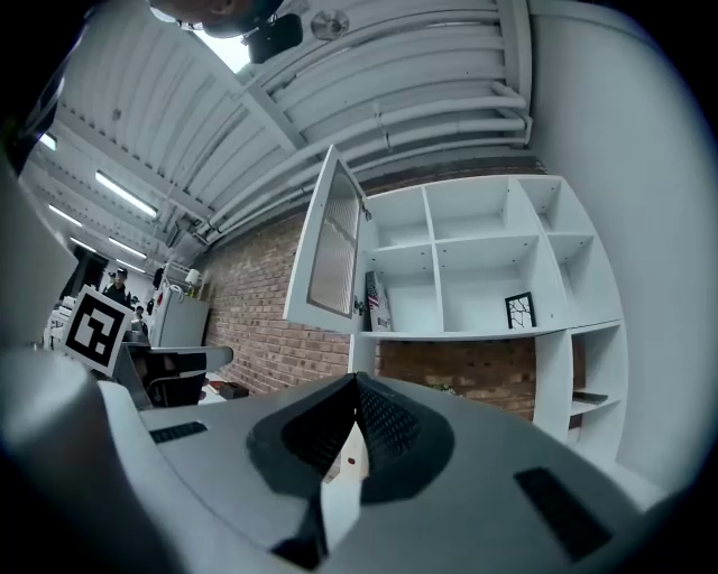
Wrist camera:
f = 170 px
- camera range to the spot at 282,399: 2.9 in
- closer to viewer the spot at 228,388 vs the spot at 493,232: The spot at 493,232
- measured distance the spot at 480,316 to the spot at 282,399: 30.1 in
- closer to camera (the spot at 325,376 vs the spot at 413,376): The spot at 413,376
